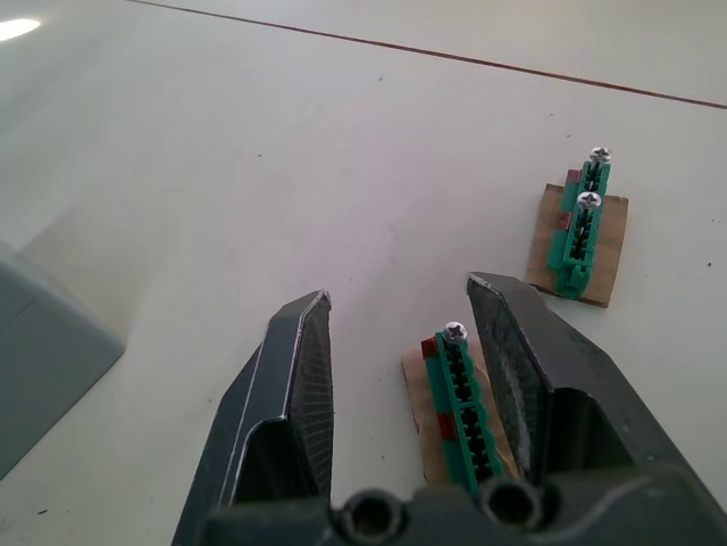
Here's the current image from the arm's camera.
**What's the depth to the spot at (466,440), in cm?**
around 11.0 centimetres

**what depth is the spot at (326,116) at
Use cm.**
around 20.4 centimetres

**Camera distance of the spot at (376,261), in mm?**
around 156 millimetres

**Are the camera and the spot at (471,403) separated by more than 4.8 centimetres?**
yes

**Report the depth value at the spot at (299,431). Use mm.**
around 65 millimetres

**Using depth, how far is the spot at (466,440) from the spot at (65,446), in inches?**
around 4.7 inches

